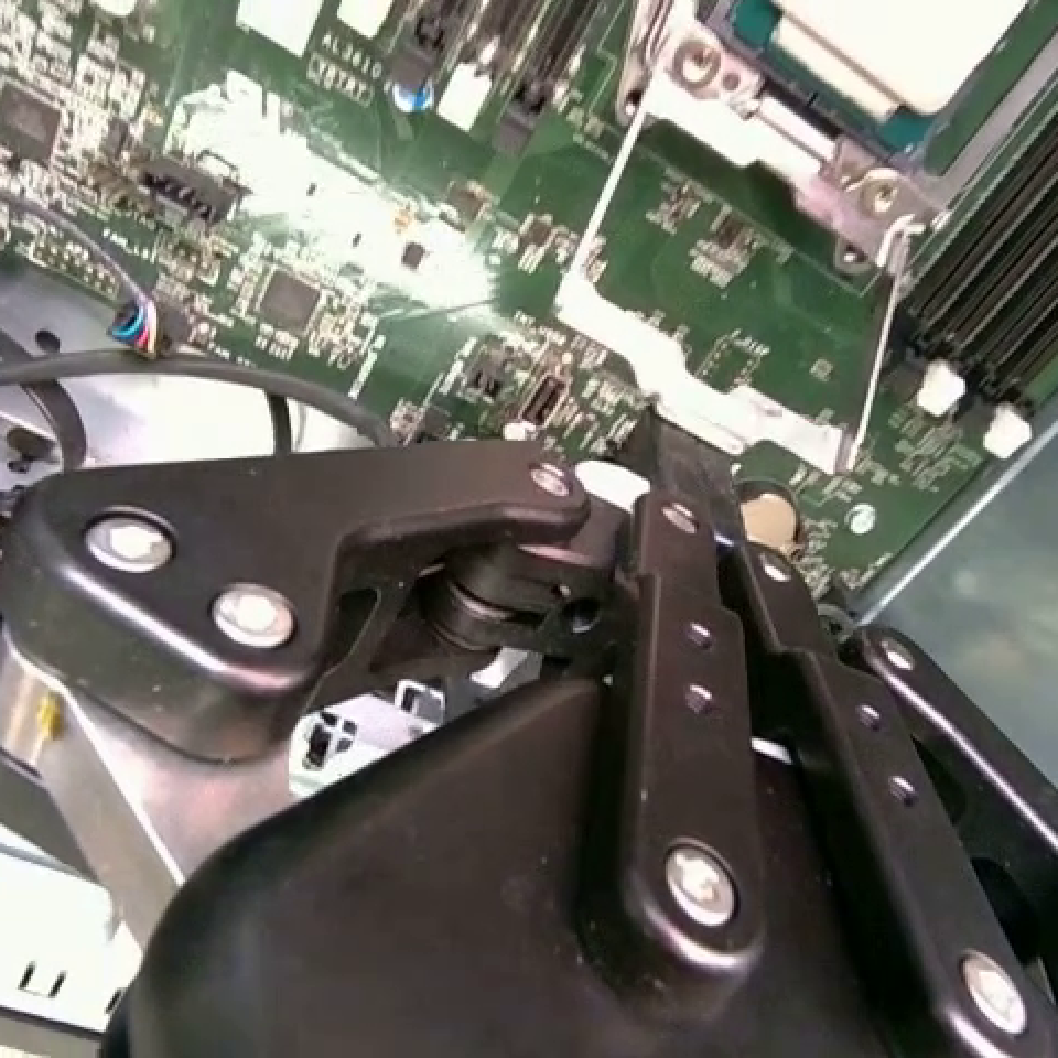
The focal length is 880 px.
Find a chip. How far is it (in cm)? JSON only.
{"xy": [25, 120], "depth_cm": 17.2}
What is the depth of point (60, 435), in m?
0.192
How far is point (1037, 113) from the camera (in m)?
0.172
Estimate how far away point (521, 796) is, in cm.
7.1
